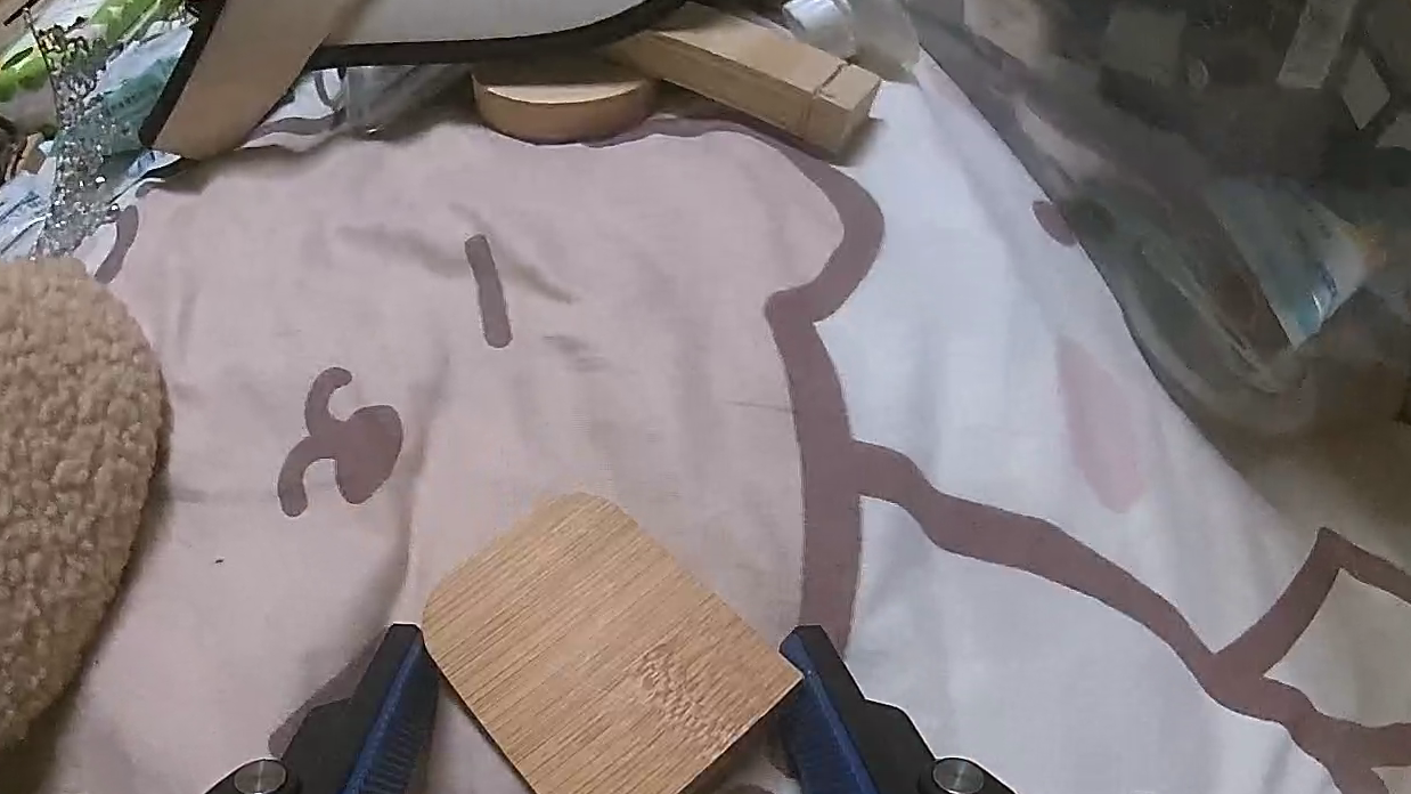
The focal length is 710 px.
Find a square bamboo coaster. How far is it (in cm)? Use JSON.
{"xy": [604, 670], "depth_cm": 10.5}
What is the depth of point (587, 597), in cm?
11.4
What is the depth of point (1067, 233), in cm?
17.9
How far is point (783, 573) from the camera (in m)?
0.127
